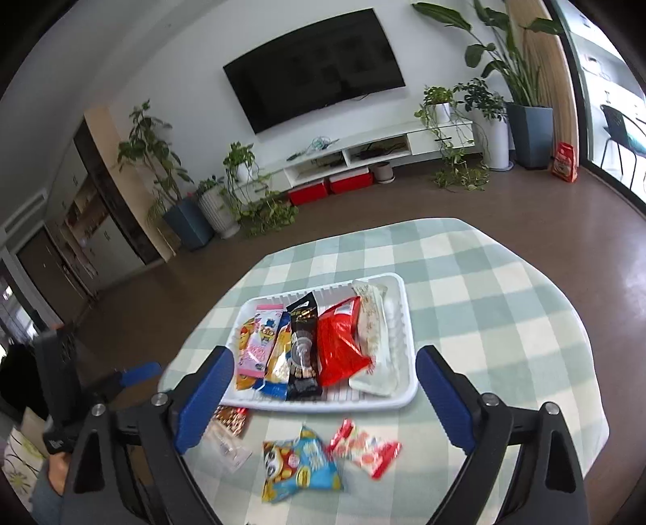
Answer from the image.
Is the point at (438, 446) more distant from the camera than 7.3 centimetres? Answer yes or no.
Yes
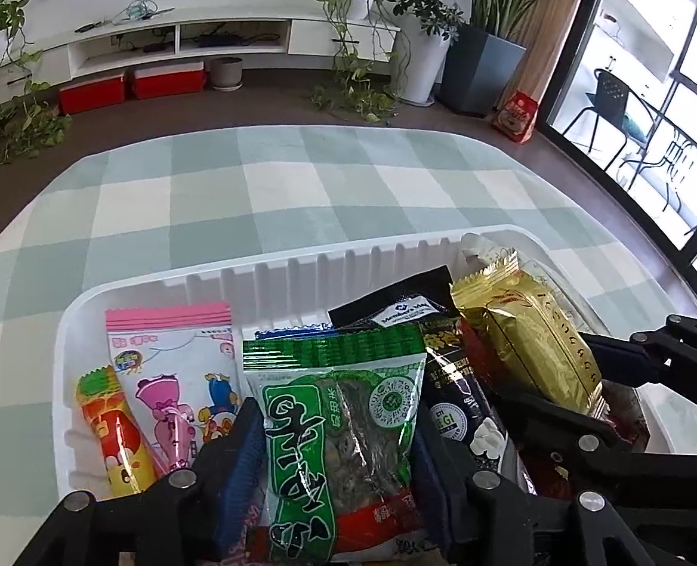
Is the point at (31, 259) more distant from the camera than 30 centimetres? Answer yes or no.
No
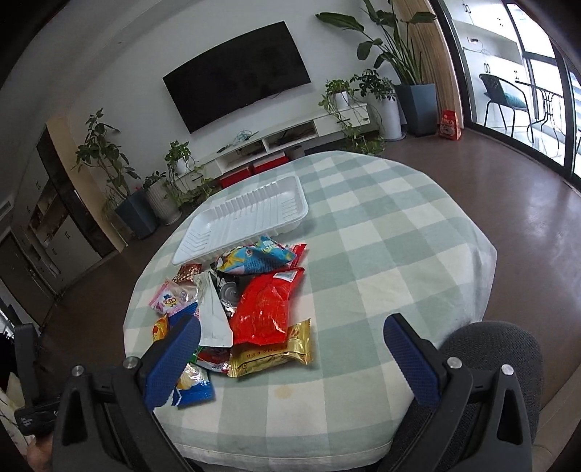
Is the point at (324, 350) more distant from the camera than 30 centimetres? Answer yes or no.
No
